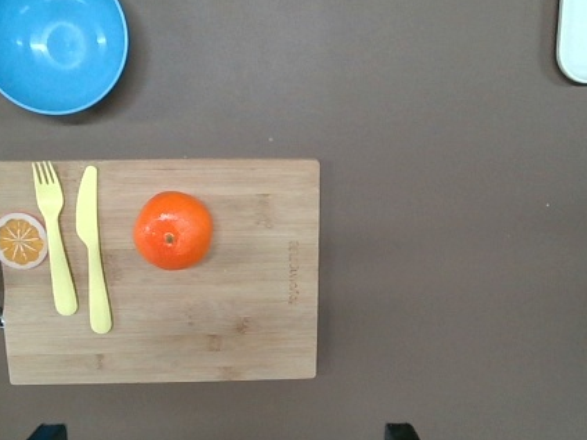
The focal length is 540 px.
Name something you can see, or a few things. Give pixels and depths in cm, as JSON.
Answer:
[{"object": "orange", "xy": [175, 231], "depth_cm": 48.9}]

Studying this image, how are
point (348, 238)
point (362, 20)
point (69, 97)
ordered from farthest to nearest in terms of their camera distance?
point (348, 238) > point (362, 20) > point (69, 97)

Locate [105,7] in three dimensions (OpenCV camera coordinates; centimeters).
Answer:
(-17.2, -19.5, 48.4)

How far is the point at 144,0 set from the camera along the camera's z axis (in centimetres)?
51.6

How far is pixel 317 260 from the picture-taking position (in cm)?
56.7

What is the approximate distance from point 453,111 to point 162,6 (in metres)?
0.312

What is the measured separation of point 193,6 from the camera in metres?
0.522

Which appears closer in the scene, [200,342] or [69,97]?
[69,97]

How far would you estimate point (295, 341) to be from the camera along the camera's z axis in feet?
1.899

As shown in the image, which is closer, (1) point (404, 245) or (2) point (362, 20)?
(2) point (362, 20)

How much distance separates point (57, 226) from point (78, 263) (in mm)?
44

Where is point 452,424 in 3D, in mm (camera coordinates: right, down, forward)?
(184, 238, 629)

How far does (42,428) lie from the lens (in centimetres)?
13.7

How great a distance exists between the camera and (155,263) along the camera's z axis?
19.72 inches

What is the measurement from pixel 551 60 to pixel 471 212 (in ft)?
0.574

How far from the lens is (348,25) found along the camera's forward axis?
54.1 centimetres

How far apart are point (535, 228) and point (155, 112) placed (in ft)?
1.390

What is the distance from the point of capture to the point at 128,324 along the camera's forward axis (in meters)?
0.555
